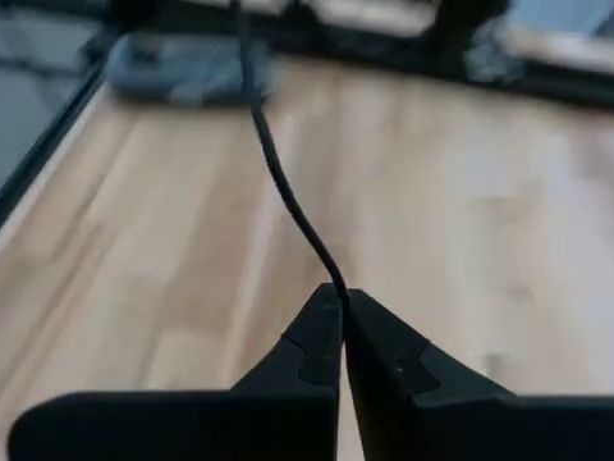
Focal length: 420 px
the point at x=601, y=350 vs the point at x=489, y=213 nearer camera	The point at x=601, y=350
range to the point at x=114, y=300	28 centimeters
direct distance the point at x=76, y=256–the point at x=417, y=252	26 centimeters
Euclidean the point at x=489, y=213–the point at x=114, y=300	32 centimeters
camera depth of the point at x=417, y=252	34 centimeters
